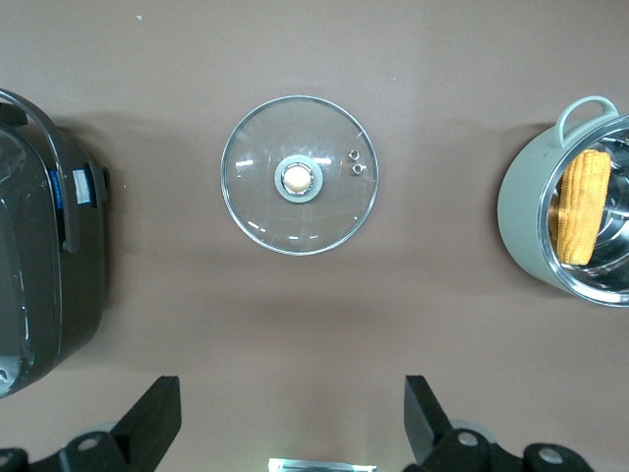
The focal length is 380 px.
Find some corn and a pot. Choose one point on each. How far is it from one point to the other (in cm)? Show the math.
Corn: pixel (586, 176), depth ≈ 49.2 cm
Pot: pixel (529, 194), depth ≈ 49.4 cm
Gap in the image plane ≈ 7.7 cm
Depth gap = 49.4 − 49.2 = 0.2 cm
Straight-line distance = √(gap in the image plane² + depth gap²) = √(7.7² + 0.2²) = 7.7 cm
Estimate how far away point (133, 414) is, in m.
0.120
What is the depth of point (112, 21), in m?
0.546
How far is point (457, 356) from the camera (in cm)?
63.3
